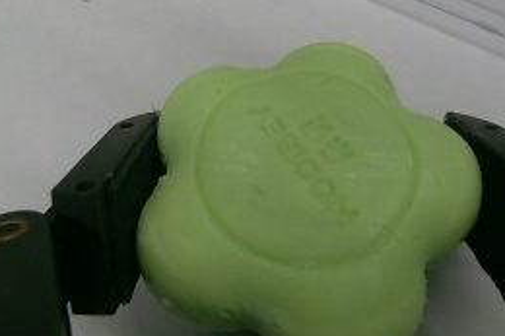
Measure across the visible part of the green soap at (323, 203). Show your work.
True size ≈ 5.5 cm
Edges: (159, 140), (449, 252)
Apparent size = √((449 − 159)² + (252 − 140)²) = 311 px
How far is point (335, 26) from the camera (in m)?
0.132
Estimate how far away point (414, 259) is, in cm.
6.5
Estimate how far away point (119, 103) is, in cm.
12.1
